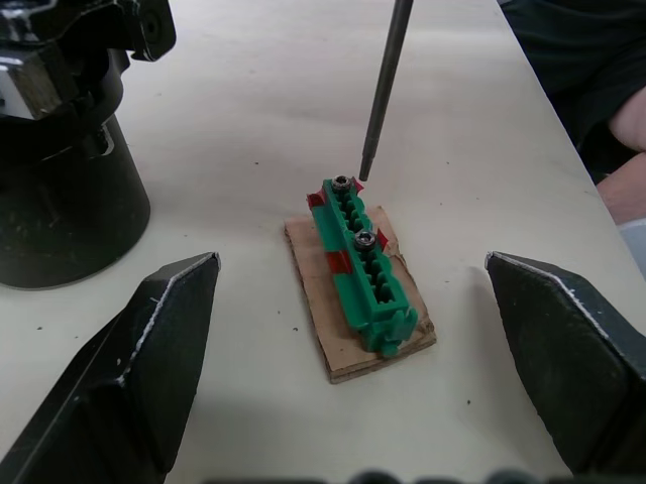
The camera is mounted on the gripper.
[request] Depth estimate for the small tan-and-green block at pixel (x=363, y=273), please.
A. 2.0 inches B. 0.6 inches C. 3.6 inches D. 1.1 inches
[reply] C
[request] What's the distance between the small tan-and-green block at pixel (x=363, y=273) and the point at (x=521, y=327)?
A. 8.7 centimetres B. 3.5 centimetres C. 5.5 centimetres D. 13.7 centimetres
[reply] B
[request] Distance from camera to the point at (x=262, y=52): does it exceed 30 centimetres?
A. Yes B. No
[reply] B
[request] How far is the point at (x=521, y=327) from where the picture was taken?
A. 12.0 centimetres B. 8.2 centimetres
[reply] B
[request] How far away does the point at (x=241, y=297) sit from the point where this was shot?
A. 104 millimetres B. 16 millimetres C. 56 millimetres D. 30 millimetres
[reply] A
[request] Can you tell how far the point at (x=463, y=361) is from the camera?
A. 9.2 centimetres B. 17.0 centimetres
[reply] A
